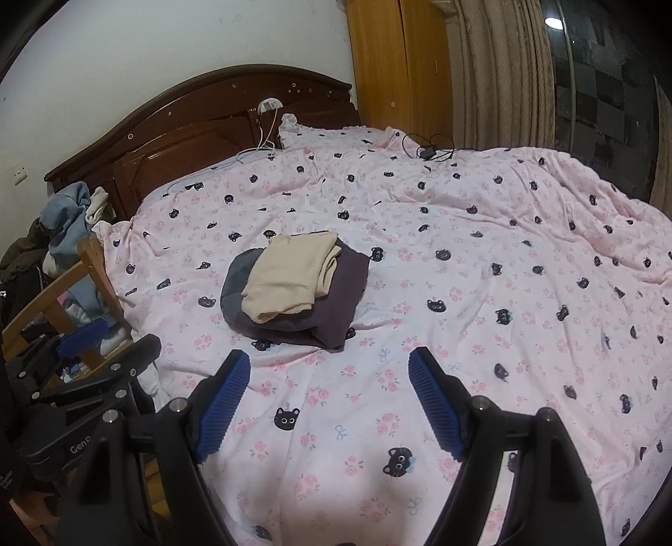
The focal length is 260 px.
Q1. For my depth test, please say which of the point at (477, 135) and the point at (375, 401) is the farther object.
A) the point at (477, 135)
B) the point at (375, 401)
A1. A

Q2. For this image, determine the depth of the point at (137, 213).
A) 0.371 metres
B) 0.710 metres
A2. B

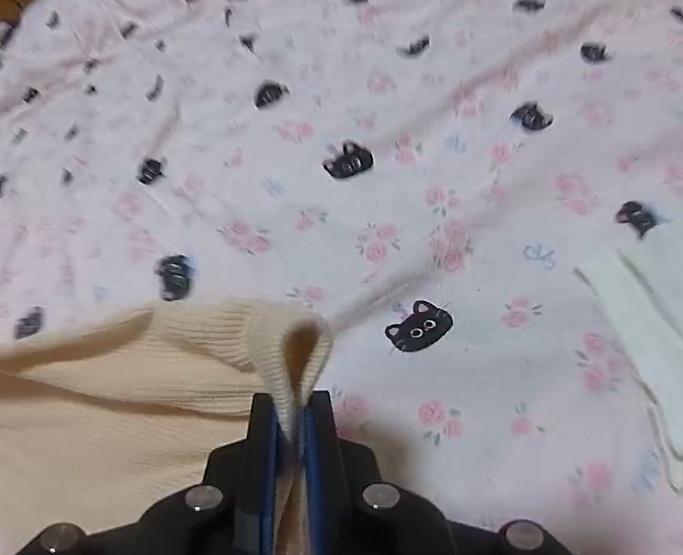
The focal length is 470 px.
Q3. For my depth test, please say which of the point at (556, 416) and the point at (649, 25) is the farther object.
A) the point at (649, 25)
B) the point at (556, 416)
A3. A

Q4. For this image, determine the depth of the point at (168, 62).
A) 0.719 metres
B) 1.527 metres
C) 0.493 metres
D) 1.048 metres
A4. C

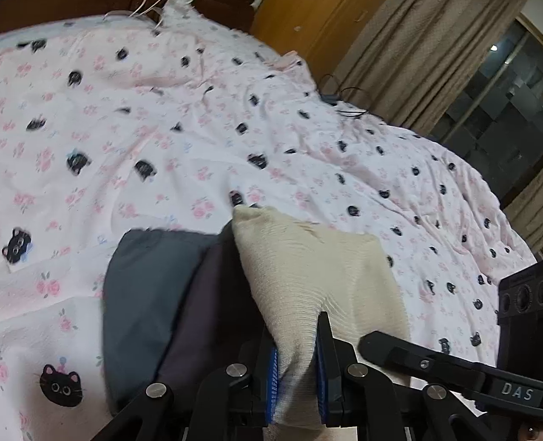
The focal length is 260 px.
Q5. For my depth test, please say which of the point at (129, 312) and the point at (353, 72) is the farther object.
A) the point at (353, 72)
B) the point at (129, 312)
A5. A

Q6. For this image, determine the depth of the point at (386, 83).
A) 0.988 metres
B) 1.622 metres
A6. B

